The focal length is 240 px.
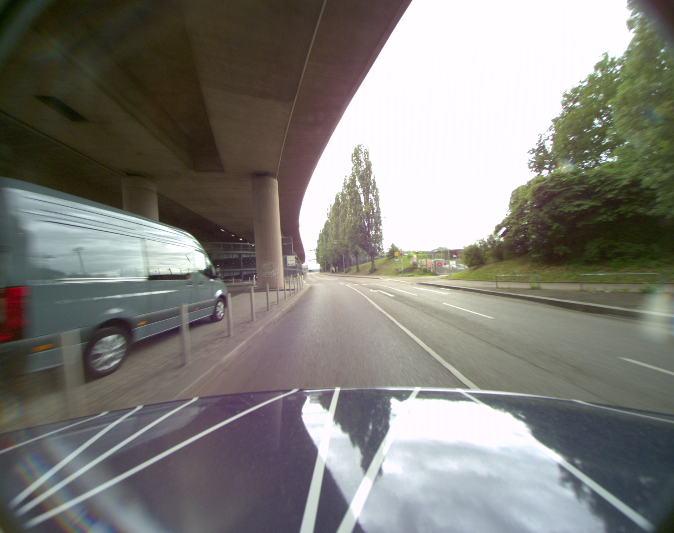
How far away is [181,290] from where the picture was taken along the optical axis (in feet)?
17.3

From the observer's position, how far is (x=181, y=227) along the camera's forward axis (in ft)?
132

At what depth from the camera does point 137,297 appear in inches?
160

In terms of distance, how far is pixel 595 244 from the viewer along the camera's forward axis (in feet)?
42.0

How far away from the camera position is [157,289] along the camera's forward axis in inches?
180

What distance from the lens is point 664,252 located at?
11.6 m

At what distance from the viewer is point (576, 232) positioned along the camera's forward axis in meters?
14.2

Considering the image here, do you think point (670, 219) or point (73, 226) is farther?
point (670, 219)

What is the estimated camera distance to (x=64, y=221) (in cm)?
312

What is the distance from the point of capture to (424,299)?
12070 mm

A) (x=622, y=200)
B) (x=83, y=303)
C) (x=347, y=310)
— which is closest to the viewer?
(x=83, y=303)

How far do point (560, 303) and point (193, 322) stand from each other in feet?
38.9

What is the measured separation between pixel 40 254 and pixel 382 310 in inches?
339

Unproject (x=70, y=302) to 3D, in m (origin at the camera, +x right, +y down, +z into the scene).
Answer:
(-3.40, 0.42, 3.01)

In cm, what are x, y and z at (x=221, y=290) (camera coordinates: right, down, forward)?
(-365, 65, 743)

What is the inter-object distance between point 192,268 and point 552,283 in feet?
56.5

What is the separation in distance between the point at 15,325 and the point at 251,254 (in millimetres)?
36203

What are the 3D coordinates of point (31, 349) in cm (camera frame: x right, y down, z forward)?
(-339, 89, 262)

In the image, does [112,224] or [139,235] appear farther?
[139,235]

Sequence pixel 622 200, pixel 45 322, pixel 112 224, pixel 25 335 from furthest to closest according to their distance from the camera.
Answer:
pixel 622 200 > pixel 112 224 > pixel 45 322 > pixel 25 335

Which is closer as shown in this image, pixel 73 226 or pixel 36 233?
pixel 36 233

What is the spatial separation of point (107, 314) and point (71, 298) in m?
0.52

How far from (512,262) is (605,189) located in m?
6.49
